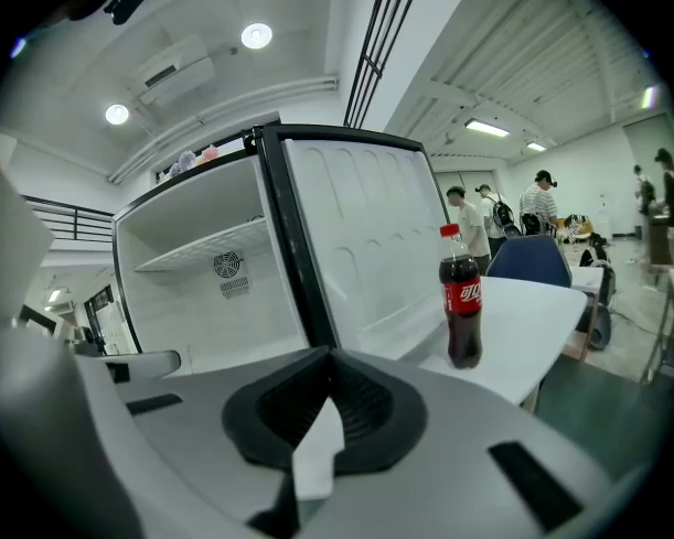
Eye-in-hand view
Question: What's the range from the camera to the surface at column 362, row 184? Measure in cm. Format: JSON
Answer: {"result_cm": 28.4}

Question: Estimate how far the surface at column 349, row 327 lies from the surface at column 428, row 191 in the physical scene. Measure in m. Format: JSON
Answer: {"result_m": 0.361}

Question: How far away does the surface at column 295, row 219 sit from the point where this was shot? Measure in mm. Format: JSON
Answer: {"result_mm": 221}

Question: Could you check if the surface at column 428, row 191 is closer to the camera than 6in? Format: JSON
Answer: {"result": false}

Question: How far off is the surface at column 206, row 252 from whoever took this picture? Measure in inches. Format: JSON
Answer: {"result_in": 14.0}

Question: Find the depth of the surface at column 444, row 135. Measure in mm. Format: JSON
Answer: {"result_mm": 2222}

